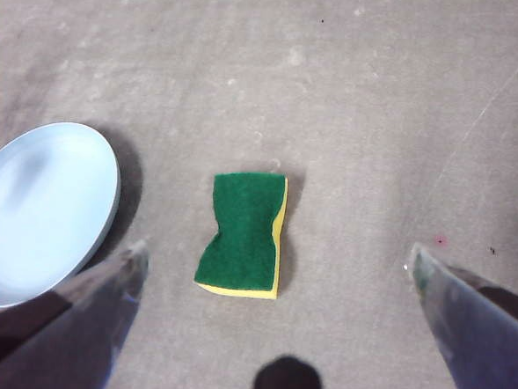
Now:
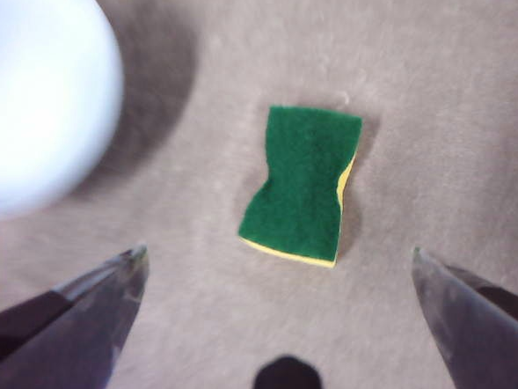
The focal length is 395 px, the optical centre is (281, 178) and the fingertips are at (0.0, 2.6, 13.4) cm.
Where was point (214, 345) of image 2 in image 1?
[184, 382]
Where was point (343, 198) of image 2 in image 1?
[280, 241]
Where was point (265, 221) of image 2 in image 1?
[214, 265]
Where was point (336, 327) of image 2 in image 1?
[284, 350]
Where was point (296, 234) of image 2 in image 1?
[240, 272]
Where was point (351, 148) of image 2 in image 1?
[278, 199]
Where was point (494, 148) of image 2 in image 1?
[391, 186]
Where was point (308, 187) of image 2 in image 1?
[247, 233]
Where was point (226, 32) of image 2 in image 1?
[182, 124]
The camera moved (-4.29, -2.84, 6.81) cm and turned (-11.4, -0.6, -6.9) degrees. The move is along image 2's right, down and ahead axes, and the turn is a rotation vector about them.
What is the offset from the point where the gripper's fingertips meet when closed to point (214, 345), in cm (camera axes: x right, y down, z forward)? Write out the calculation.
Same point in image 1: (184, 382)
Lens distortion: small
With the camera's turn undone = (184, 382) rotated by (11.4, 0.6, 6.9) degrees = (178, 279)
Disparity in y = 279 - 345 = -66 px
Pixels from centre = 279 - 178 = 101 px
Depth = (focal length * move down - pixels from centre * move ahead) / disparity = (395 * (-2.84) - 101 * 6.81) / (-66) = (-1121.8 - 687.81) / (-66) = -1809.61 / (-66) = 27.4 cm
Right of the camera = (x - centre x) * depth / focal length = (214 - 281) * 27.4 / 395 = -4.6 cm
Down from the camera = (y - centre y) * depth / focal length = (345 - 178) * 27.4 / 395 = 11.6 cm
Offset = (right, down, depth) - fingertips = (-4.6, 11.6, 27.4) - (0.0, 2.6, 13.4) = (-4.6, 9.0, 14.0) cm
Between the fingers? no
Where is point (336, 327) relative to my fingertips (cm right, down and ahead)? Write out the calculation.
Same point in image 1: (284, 350)
Lens distortion: small
With the camera's turn undone = (284, 350) rotated by (11.4, 0.6, 6.9) degrees = (273, 262)
Disparity in y = 262 - 327 = -65 px
Pixels from centre = 262 - 178 = 84 px
Depth = (focal length * move down - pixels from centre * move ahead) / disparity = (395 * (-2.84) - 84 * 6.81) / (-65) = (-1121.8 - 572.04) / (-65) = -1693.84 / (-65) = 26.1 cm
Right of the camera = (x - centre x) * depth / focal length = (336 - 281) * 26.1 / 395 = 3.6 cm
Down from the camera = (y - centre y) * depth / focal length = (327 - 178) * 26.1 / 395 = 9.8 cm
Offset = (right, down, depth) - fingertips = (3.6, 9.8, 26.1) - (0.0, 2.6, 13.4) = (3.6, 7.2, 12.7) cm
Between the fingers? no
